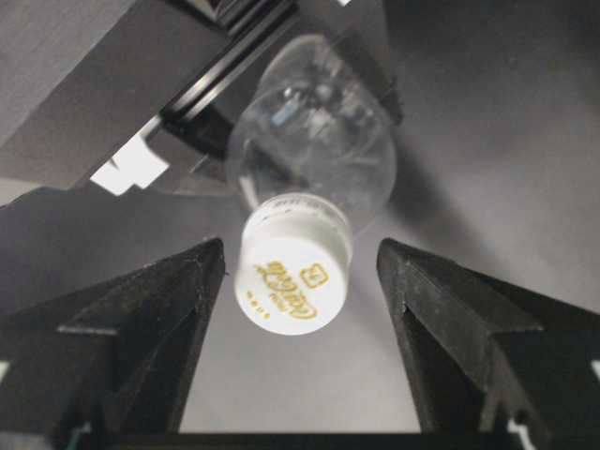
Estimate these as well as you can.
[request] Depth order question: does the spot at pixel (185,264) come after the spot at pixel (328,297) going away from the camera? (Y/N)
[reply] N
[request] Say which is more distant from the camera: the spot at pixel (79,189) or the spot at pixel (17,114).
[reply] the spot at pixel (79,189)
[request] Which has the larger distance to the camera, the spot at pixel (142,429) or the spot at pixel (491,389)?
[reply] the spot at pixel (142,429)
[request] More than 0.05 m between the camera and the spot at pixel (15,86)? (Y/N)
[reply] Y
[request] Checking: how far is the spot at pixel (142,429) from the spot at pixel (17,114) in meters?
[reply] 0.07 m
